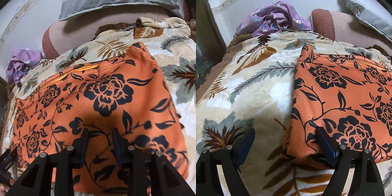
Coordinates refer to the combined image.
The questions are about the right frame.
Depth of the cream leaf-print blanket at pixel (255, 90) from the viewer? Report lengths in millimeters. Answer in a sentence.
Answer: Seen from the camera, the cream leaf-print blanket at pixel (255, 90) lies at a depth of 186 millimeters.
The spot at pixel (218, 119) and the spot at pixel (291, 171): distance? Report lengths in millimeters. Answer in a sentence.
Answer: As the crow flies, the spot at pixel (218, 119) to the spot at pixel (291, 171) is 176 millimeters.
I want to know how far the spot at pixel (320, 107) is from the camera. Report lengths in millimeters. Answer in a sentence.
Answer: From where the picture was taken, the spot at pixel (320, 107) is about 127 millimeters away.
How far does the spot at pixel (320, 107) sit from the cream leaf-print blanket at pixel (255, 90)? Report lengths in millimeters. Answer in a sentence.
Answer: The vector from the cream leaf-print blanket at pixel (255, 90) to the spot at pixel (320, 107) has a length of 136 millimeters.
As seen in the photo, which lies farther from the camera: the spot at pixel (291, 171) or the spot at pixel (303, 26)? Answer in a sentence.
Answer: Of the spot at pixel (291, 171) and the spot at pixel (303, 26), the one sitting further away is the spot at pixel (303, 26).
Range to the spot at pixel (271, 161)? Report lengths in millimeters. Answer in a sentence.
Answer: The distance from the camera to the spot at pixel (271, 161) comes out to 101 millimeters.
